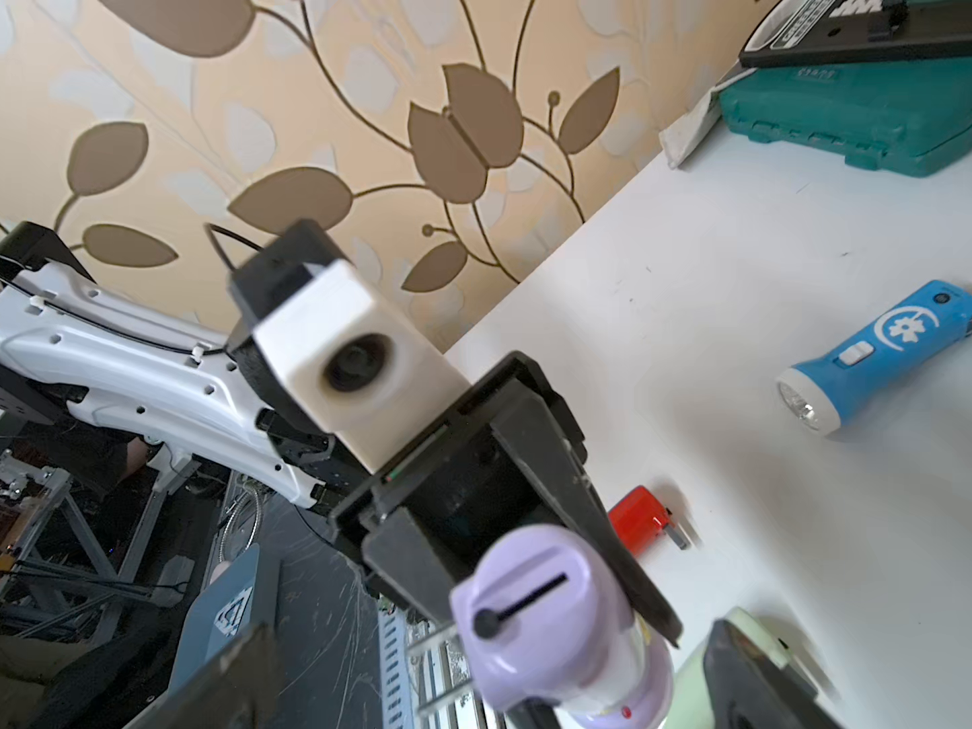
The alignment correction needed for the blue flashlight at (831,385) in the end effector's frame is 22 cm right and 4 cm down.
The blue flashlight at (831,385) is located 31 cm from the end effector's fingertips.
